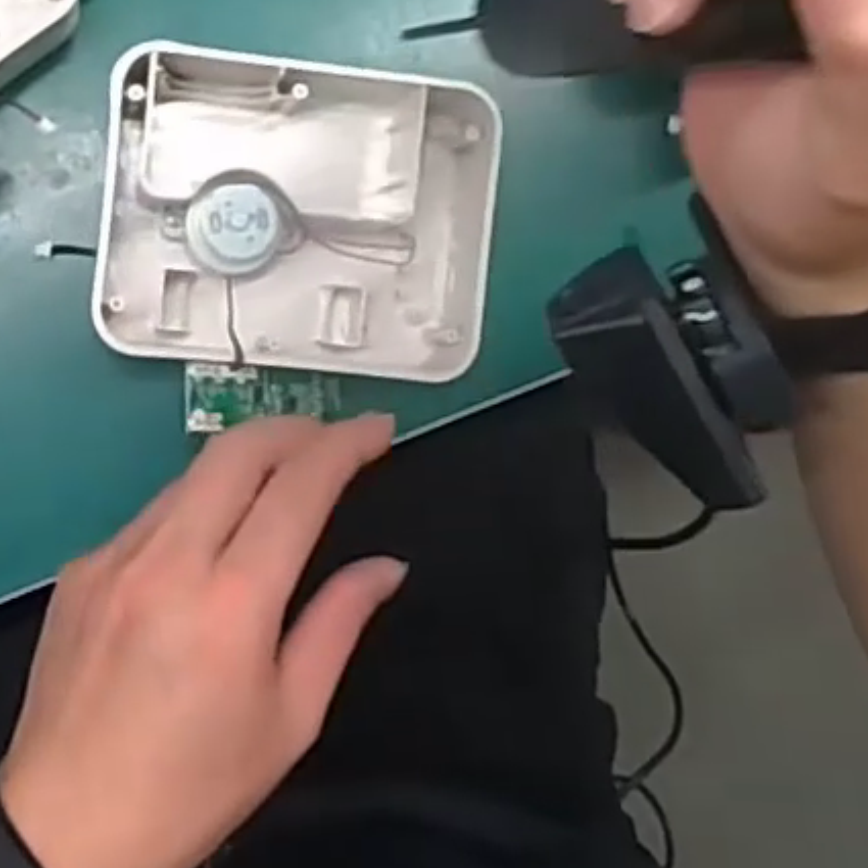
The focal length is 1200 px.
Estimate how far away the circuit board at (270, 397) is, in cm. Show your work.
Edge pixels: (184, 401), (339, 398)
True size ≈ 5.2 cm
Apparent size = √((339 - 184)² + (401 - 398)²) = 155 px
Distance = focal length · true size / apparent size = 1200 · 5.2 / 155 = 40.3 cm
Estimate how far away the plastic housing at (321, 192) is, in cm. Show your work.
Edge pixels: (102, 194), (493, 233)
True size ≈ 13.4 cm
Apparent size = √((493 - 102)² + (233 - 194)²) = 393 px
Distance = focal length · true size / apparent size = 1200 · 13.4 / 393 = 40.9 cm
